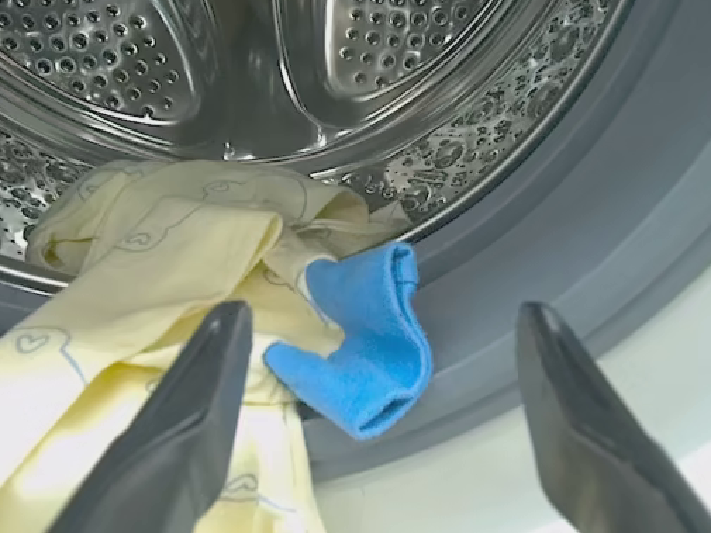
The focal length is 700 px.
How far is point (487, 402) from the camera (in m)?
0.195
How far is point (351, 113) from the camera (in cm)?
51.8
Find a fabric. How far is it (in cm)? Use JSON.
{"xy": [361, 383], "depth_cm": 18.3}
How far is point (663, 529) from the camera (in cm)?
7.0
